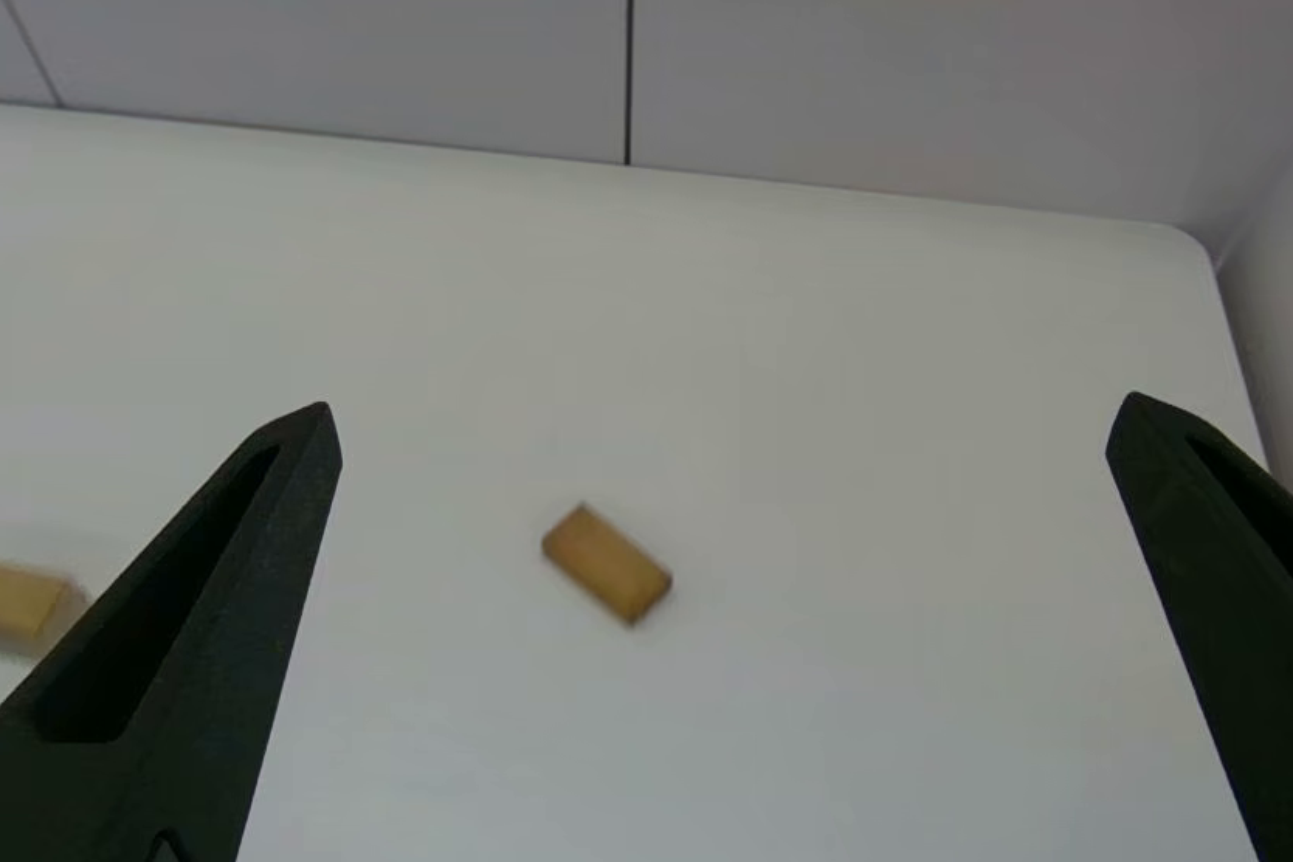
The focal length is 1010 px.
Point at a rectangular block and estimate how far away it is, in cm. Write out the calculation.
Location: (588, 546)
Edge pixels: (558, 523), (654, 604)
Span in the image = sqrt((654 - 558)^2 + (604 - 523)^2) = 126 px
True span: about 5.9 cm
Distance = focal length * true span / span in the image = 1010 * 5.9 / 126 = 47.3 cm
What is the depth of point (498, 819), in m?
0.414
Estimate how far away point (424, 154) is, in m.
0.673
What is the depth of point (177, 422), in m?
0.531
